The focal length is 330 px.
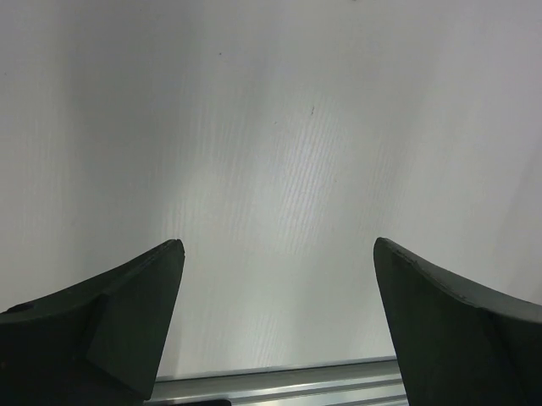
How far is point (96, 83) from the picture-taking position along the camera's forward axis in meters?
0.223

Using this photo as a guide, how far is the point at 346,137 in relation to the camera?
0.289 m

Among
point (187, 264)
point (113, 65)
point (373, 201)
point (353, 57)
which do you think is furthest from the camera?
point (373, 201)

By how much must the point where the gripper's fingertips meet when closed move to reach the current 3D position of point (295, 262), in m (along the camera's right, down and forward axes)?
(0.018, 0.038, 0.171)

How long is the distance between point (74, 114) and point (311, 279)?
0.811ft

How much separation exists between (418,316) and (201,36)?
22.1cm

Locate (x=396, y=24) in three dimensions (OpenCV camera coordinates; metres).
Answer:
(0.099, -0.146, 0.267)

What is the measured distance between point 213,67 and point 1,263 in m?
0.216

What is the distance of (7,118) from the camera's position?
0.216 meters

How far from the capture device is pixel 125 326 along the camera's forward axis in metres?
0.094

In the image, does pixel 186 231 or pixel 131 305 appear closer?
pixel 131 305

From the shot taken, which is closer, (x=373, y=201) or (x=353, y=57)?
(x=353, y=57)

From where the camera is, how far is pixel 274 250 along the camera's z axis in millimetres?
309

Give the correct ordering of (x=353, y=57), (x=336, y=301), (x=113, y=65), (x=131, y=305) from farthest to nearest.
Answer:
(x=336, y=301), (x=353, y=57), (x=113, y=65), (x=131, y=305)

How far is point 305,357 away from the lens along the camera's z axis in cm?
37.0

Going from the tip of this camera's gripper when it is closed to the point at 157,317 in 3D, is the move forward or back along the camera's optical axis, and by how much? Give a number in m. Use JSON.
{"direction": "back", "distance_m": 0.031}

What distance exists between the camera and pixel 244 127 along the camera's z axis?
260 millimetres

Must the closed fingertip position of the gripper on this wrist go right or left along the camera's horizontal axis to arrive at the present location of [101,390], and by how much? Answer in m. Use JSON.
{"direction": "left", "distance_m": 0.045}

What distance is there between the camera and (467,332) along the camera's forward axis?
0.075 m

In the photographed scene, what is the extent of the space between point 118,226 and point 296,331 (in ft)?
0.691

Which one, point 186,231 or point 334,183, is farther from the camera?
point 334,183

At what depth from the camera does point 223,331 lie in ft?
1.064

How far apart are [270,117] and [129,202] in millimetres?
129

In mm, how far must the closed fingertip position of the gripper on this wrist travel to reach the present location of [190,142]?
139

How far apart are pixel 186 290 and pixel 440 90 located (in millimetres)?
294

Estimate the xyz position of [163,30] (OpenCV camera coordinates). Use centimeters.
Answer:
(-7.6, -11.7, 22.2)

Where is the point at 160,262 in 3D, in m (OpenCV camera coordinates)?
(-0.042, 0.022, 0.121)
